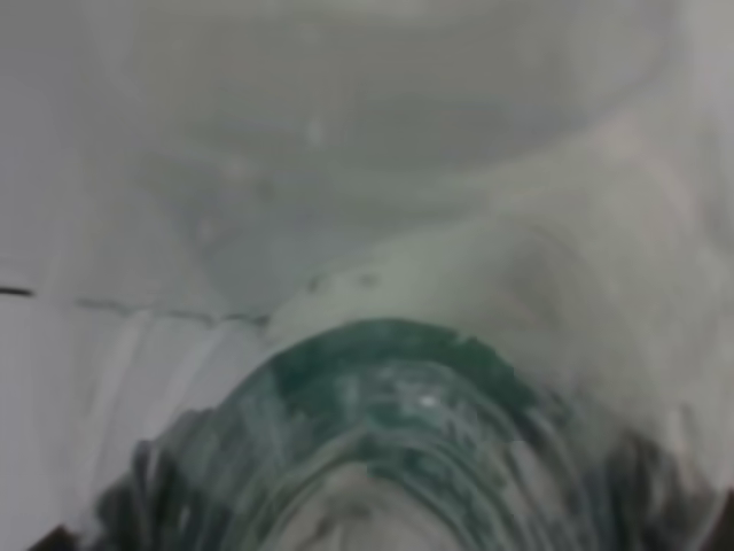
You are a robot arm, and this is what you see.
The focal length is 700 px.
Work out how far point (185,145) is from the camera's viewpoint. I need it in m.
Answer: 0.291 m
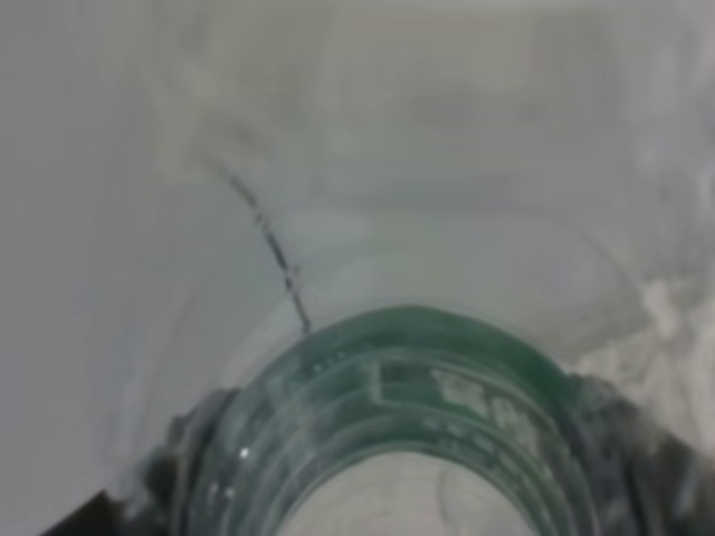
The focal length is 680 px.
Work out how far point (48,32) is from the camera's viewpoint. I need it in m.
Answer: 0.377 m
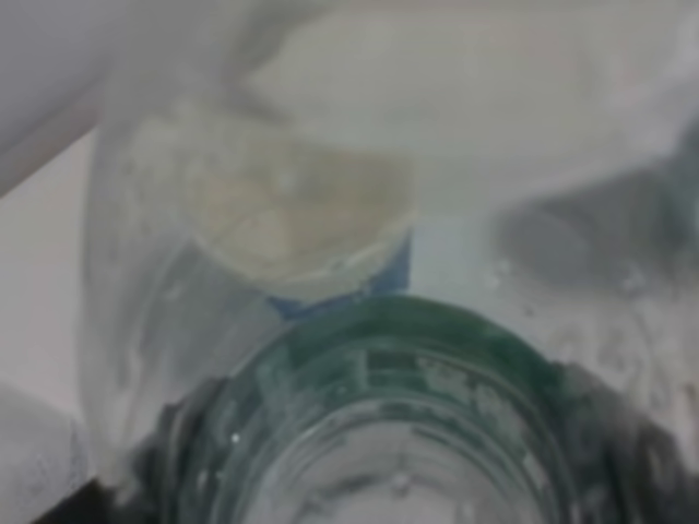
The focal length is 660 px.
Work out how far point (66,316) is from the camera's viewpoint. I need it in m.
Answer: 0.288 m
